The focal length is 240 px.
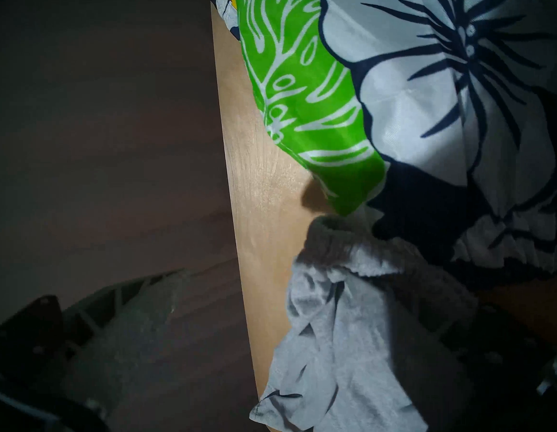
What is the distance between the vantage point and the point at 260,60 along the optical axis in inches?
4.73

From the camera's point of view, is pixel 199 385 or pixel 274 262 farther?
pixel 199 385

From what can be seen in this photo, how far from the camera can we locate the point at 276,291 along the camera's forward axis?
243mm

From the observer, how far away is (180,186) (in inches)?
28.99

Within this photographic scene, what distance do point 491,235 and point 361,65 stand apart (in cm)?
7.6

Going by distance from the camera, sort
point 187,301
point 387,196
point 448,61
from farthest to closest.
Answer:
1. point 187,301
2. point 387,196
3. point 448,61

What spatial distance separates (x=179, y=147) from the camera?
0.70m

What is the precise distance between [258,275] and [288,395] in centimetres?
14.7

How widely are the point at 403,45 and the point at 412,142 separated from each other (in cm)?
3.5

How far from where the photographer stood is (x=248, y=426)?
1.39 metres

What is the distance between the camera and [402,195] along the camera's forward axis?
0.09 meters

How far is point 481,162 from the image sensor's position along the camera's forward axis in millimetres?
66

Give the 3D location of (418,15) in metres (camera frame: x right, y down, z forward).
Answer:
(0.052, -0.073, 0.069)

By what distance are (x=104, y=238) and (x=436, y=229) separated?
810mm

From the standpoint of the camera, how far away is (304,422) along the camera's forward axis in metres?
0.22

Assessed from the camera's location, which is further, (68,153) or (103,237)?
(103,237)

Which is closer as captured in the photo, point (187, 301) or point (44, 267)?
point (44, 267)

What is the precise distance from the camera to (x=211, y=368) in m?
1.02

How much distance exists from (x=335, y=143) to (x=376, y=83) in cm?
3.0

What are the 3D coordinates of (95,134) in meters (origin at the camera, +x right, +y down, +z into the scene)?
(-0.496, -0.221, 0.550)

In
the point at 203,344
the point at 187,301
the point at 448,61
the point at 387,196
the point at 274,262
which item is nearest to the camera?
the point at 448,61

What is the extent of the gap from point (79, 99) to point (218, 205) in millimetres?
529

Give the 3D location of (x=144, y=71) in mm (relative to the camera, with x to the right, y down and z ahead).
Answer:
(-371, -402, 569)
